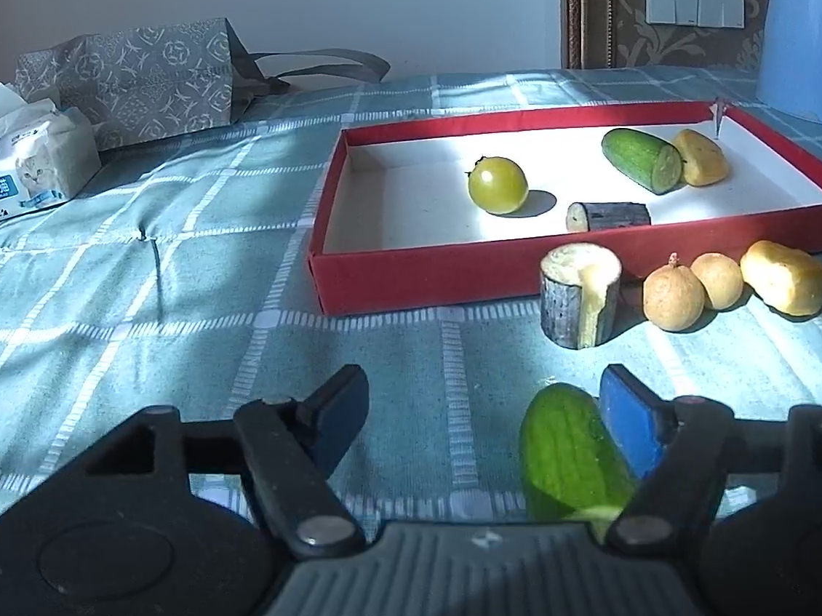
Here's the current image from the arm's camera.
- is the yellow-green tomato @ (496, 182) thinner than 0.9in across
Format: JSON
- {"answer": false}
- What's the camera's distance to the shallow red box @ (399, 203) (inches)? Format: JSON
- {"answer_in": 14}
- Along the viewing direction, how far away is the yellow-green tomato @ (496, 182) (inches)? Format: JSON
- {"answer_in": 12}
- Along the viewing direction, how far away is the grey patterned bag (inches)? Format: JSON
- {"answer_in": 19}
